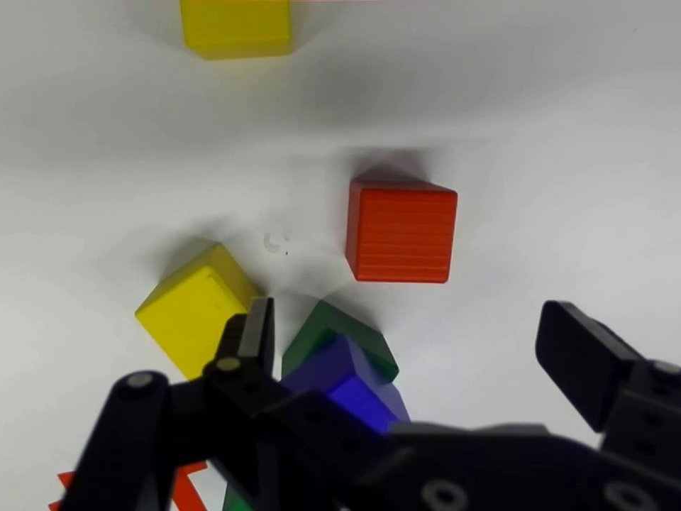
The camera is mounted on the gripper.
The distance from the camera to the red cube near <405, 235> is 0.253 m.
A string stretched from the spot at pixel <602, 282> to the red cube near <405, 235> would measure 0.156 m.
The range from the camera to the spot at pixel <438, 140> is 0.292 m.
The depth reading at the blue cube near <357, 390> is 0.218 m.
